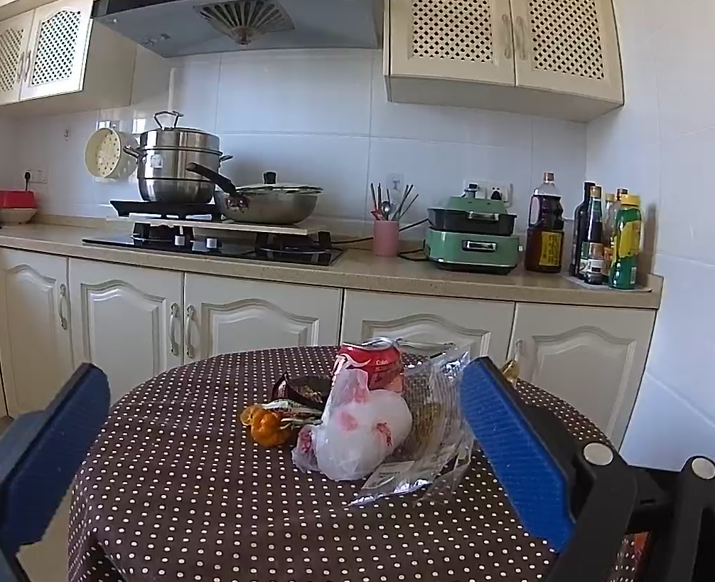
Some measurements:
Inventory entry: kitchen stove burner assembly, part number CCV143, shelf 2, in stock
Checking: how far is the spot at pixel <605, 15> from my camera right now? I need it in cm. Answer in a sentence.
The z-distance from the camera to the spot at pixel <605, 15> is 104.7cm.

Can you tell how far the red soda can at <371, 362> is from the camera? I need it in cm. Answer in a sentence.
Along the camera's viewing axis, the red soda can at <371, 362> is 42.9cm out.

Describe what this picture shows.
A kitchen with cream cabinets, a stove with cookware and bottles on the counter, seen from behind a round table with a dotted cloth holding a can, plastic bags and other small items.

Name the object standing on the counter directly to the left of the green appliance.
A pink cup holding utensils

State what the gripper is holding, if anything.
The gripper is open and isn't holding anything.

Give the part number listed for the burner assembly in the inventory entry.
CCV143

